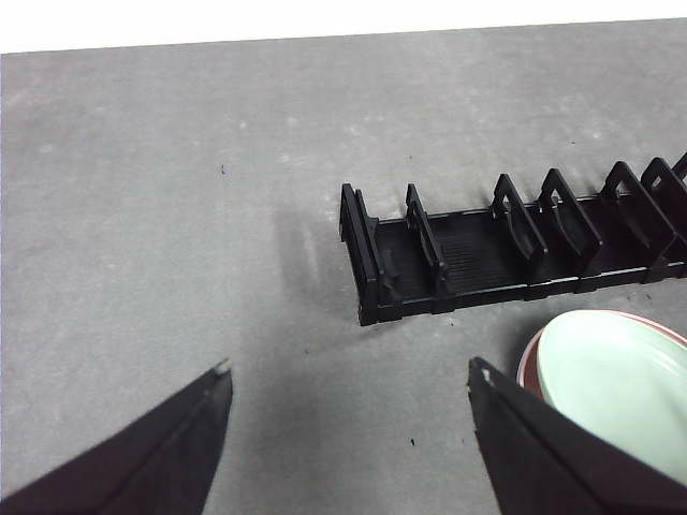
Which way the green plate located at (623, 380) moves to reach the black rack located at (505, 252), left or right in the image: left.
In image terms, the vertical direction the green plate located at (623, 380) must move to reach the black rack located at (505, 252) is up.
